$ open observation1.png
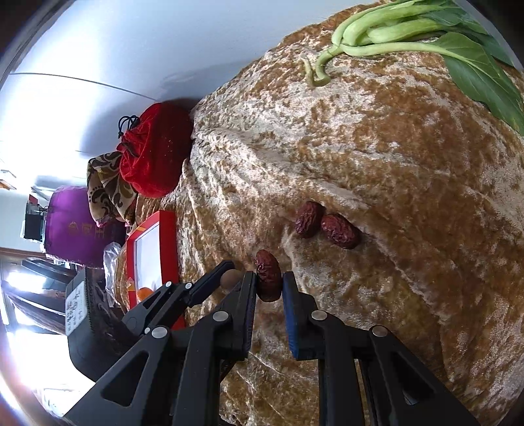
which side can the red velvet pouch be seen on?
Left.
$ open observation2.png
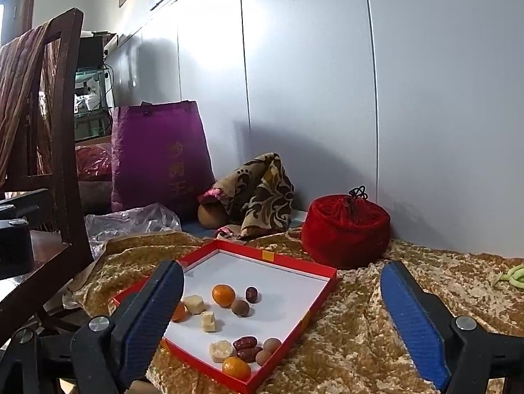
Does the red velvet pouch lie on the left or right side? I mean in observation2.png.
Right.
